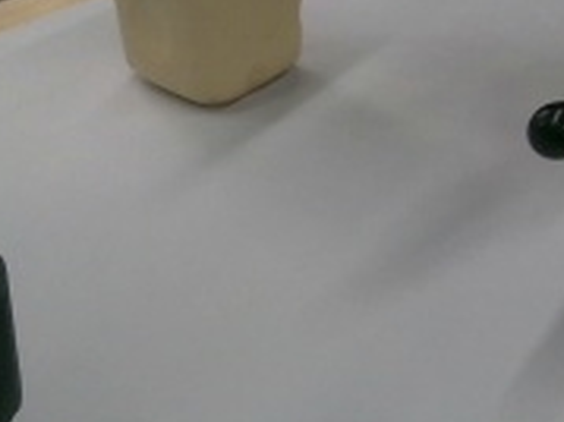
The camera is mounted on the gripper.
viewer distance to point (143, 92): 38.3 centimeters
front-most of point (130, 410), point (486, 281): point (130, 410)
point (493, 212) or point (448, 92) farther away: point (448, 92)
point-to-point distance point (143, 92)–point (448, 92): 16.9 centimeters
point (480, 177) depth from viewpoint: 31.8 centimeters
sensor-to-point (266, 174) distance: 32.2 centimeters
